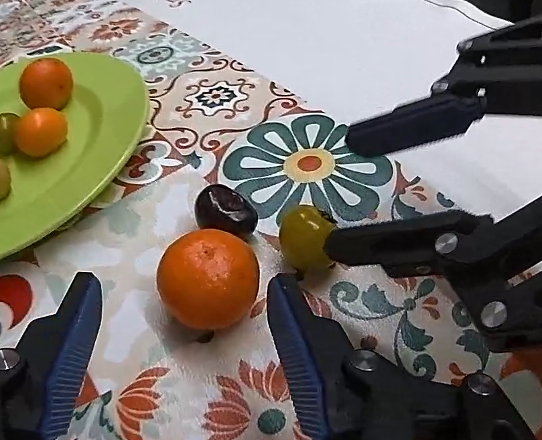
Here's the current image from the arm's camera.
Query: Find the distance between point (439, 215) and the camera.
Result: approx. 12.1 centimetres
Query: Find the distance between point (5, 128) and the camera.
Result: approx. 21.5 centimetres
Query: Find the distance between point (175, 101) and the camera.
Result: approx. 27.0 centimetres
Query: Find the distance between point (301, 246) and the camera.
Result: approx. 16.8 centimetres
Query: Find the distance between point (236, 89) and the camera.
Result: approx. 27.7 centimetres
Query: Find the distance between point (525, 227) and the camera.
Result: approx. 9.7 centimetres
